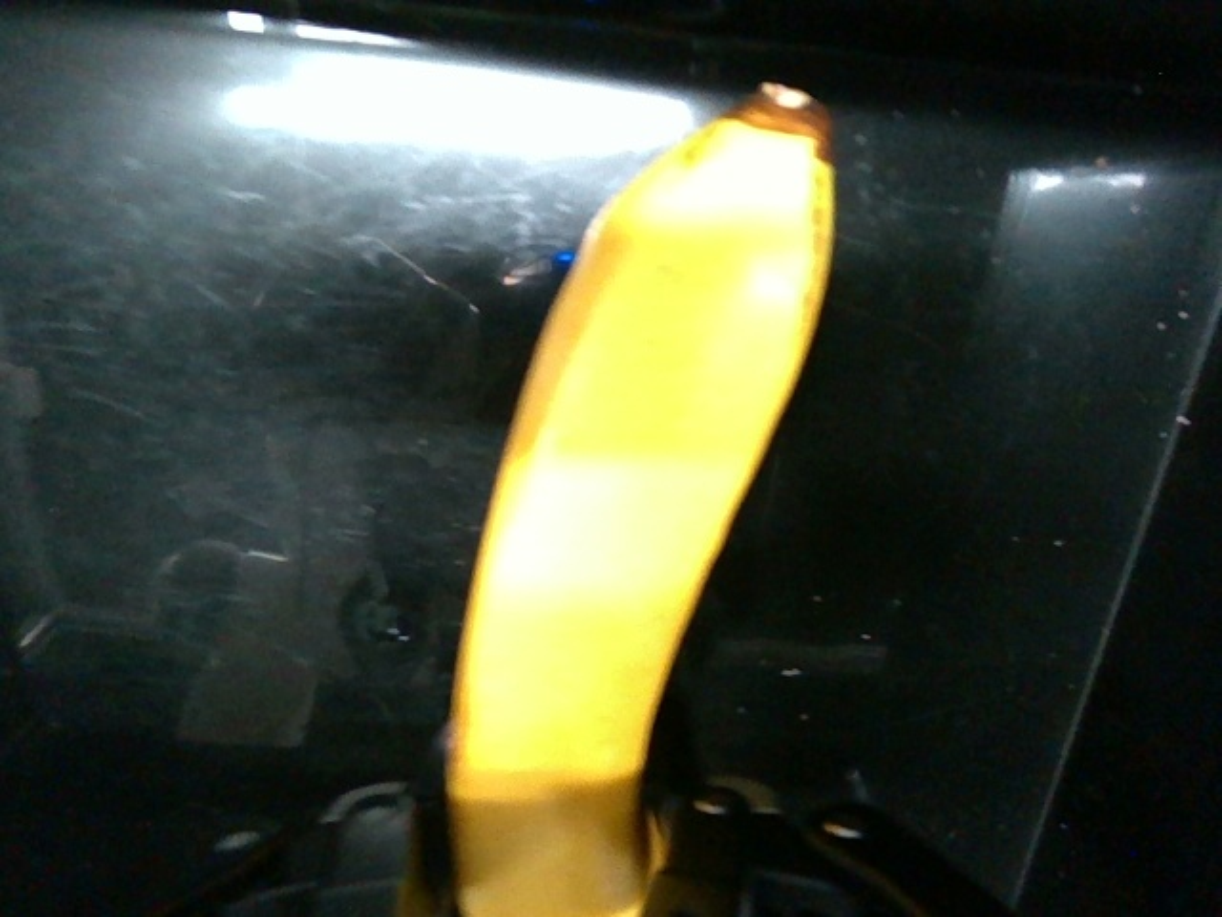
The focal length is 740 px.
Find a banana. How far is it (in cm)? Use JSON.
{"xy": [650, 478], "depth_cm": 9.9}
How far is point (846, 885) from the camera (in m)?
0.10
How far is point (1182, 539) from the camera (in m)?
0.14
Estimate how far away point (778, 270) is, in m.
0.09
